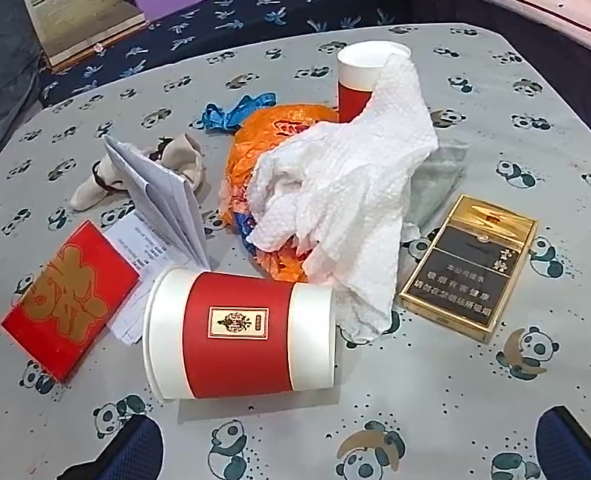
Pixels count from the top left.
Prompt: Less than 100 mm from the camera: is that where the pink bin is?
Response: I can't see the pink bin here.

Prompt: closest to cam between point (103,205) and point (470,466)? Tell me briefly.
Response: Closer: point (470,466)

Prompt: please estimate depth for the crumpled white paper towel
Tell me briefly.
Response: 245 mm or so.

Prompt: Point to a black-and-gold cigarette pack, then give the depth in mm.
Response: (469,267), 250 mm

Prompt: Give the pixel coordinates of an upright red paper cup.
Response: (363,76)

